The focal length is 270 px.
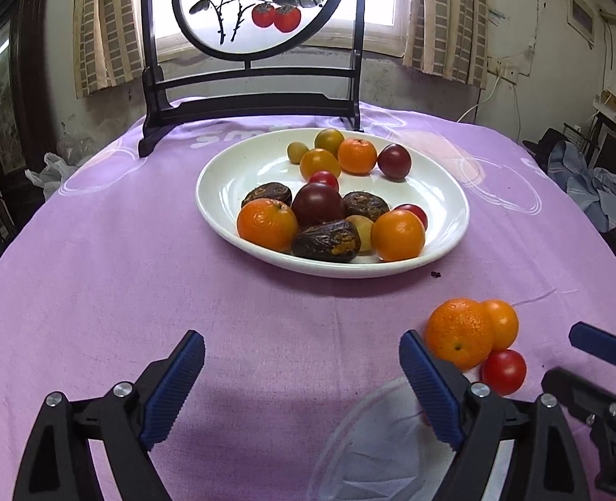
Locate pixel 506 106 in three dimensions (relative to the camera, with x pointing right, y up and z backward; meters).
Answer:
(0.890, 0.655, -0.843)

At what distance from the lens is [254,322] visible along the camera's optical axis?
0.539 ft

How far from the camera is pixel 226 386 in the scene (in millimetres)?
132

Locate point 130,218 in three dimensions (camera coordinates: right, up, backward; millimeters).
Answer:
(-179, 34, -232)

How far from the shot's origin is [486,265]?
0.686 feet

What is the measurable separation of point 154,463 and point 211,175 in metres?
0.24

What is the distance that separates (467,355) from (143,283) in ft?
0.73

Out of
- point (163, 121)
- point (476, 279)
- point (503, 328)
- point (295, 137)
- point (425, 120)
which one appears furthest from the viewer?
point (425, 120)

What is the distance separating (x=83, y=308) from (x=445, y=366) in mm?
237

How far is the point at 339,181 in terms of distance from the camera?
0.28 metres

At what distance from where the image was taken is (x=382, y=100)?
931 millimetres

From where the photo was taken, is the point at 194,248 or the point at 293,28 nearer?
the point at 194,248

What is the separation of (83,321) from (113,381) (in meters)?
0.06

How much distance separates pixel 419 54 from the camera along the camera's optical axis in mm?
690

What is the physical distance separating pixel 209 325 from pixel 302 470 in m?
0.10

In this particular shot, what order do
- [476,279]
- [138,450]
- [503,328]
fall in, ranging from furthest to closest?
[476,279], [503,328], [138,450]

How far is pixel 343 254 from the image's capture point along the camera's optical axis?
15.4cm

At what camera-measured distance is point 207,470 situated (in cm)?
9.6

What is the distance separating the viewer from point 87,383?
0.382 feet

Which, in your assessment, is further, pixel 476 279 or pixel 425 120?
pixel 425 120

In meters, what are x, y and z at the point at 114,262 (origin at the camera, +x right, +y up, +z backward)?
(-0.165, -0.009, -0.190)

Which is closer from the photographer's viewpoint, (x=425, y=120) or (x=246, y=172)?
(x=246, y=172)

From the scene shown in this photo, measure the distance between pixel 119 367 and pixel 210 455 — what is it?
0.08m
